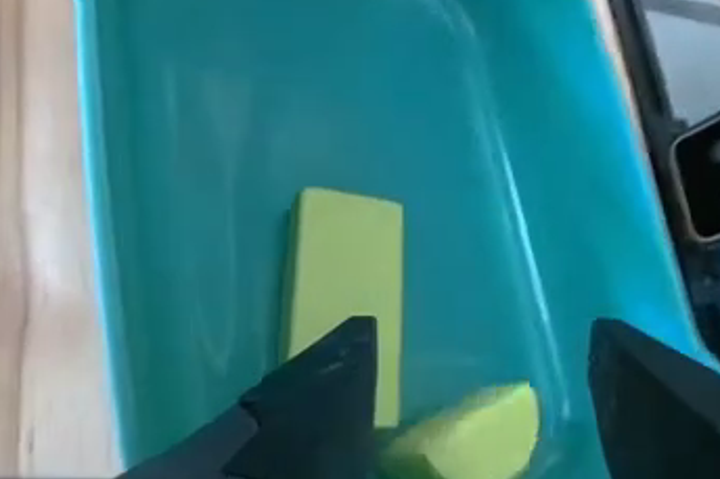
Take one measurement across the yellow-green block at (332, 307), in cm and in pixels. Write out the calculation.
Physical size ≈ 2.9 cm
Edges: (288, 306), (401, 310)
Size in the image = √((401 − 288)² + (310 − 306)²) = 113 px
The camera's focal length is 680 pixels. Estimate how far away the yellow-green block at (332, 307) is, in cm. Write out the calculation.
Distance = focal length × physical size ÷ size in the image = 680 × 2.9 ÷ 113 = 17.5 cm
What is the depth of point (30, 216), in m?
0.164
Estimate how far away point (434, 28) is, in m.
0.241
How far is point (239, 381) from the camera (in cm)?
17.3
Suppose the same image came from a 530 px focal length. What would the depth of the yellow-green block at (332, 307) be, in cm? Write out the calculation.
Distance = focal length × physical size ÷ size in the image = 530 × 2.9 ÷ 113 = 13.6 cm
